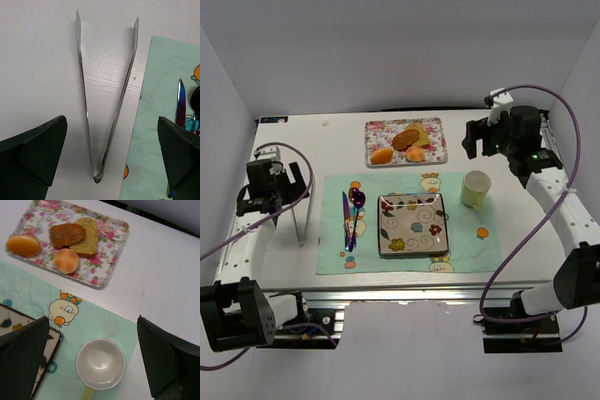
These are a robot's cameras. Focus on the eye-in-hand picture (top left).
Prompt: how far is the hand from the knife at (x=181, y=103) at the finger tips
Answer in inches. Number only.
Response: 7.7

